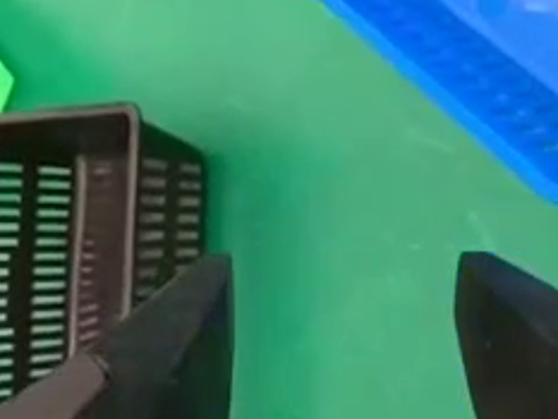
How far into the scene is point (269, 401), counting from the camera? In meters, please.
Maybe 0.31 meters.
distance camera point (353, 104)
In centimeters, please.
Maybe 28 centimeters.
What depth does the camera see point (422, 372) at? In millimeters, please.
It's about 268 millimeters away.
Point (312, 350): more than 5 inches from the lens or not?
Yes.
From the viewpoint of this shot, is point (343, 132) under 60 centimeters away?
Yes.
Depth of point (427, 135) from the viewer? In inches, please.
10 inches.
